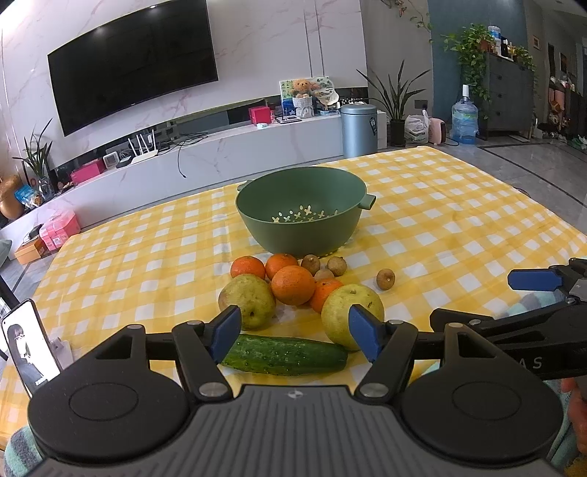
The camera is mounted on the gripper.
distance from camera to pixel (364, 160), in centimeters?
About 70.0 cm.
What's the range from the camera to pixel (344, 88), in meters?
About 1.896 m.
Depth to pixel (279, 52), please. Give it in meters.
About 1.606 m.
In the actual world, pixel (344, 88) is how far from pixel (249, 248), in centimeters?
About 197.8 cm.
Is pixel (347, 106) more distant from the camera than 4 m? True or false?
False.
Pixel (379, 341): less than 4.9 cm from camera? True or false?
False.
